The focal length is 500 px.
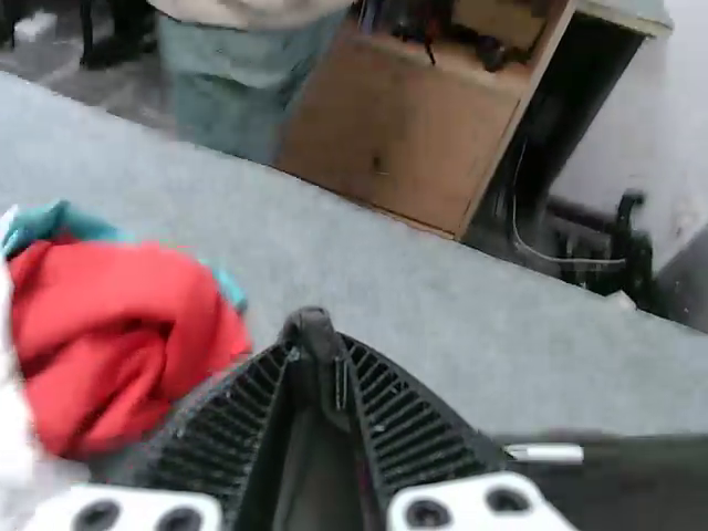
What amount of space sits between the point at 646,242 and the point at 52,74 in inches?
78.36

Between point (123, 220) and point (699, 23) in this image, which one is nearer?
point (123, 220)

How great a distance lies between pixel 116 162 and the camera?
48.0 cm

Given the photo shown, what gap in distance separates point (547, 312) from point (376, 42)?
0.787 meters

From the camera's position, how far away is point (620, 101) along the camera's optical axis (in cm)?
133.6

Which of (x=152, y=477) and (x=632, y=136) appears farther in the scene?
(x=632, y=136)

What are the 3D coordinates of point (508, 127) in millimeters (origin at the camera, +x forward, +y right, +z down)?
(1120, 368, -294)

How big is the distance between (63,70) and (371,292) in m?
1.847

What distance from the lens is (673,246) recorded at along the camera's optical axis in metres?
1.339

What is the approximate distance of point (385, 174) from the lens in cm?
125.4

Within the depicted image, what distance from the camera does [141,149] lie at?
1.650 feet

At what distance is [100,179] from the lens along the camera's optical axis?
0.459 metres

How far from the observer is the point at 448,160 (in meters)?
1.201

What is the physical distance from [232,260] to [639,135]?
4.374 ft

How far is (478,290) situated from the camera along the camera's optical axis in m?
0.460

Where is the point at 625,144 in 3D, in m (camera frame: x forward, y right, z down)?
(1.387, 0.776, -0.318)

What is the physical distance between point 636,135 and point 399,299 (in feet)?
4.085

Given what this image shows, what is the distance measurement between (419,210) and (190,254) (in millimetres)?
956

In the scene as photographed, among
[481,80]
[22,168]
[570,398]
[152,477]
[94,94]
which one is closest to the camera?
[152,477]

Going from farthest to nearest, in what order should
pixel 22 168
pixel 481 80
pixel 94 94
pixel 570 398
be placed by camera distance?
pixel 94 94, pixel 481 80, pixel 22 168, pixel 570 398

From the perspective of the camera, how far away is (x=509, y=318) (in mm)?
443

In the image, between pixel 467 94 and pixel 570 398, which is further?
pixel 467 94

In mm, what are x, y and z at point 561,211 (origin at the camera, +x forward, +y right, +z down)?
(1564, 677, -150)
